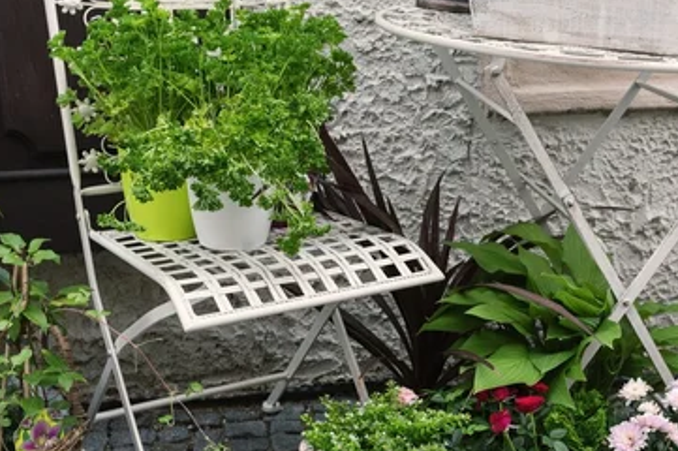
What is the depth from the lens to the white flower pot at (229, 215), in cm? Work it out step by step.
Edges: (187, 195), (271, 225)
True size across the view: about 18.5 cm
Size in the image = sqrt((271 - 187)^2 + (225 - 195)^2) = 89 px
Focal length: about 1160 px
Distance from the camera = focal length * true size / size in the image = 1160 * 18.5 / 89 = 241.1 cm
